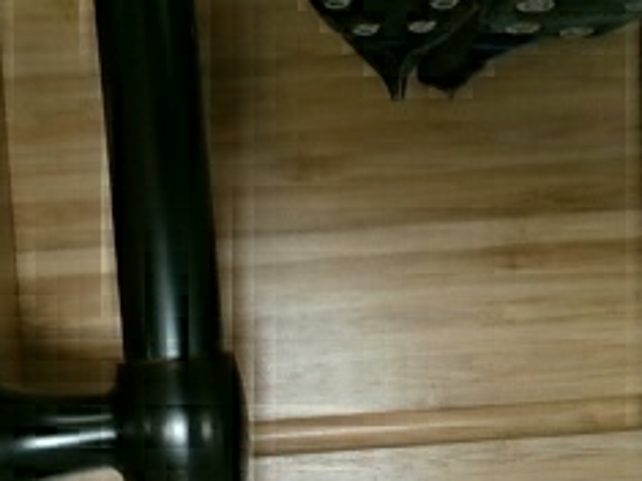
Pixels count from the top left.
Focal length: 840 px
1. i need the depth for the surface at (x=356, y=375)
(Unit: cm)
23.0 cm
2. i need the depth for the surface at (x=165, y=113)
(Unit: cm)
17.4 cm
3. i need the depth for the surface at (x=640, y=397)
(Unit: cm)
23.1 cm
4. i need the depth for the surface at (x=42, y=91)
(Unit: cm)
23.6 cm
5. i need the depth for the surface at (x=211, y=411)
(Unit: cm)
16.7 cm
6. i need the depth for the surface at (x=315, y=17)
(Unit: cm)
23.8 cm
